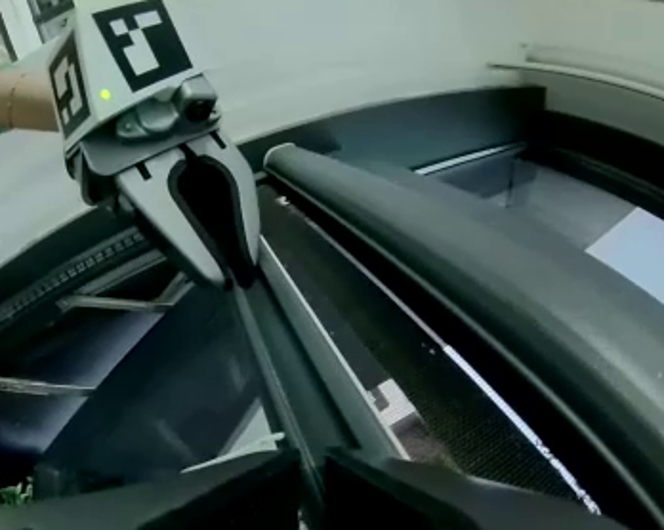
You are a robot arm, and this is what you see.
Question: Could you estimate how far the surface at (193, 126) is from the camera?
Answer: About 182 millimetres.

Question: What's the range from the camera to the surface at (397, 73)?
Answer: About 481 millimetres.

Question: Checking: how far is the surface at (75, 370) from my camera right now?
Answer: About 383 millimetres.

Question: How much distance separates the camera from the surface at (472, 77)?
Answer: About 550 millimetres.

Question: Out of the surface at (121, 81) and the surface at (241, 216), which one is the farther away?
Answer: The surface at (241, 216).

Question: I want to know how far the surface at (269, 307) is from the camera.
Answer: About 170 millimetres.

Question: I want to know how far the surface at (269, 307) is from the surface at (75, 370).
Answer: About 499 millimetres.

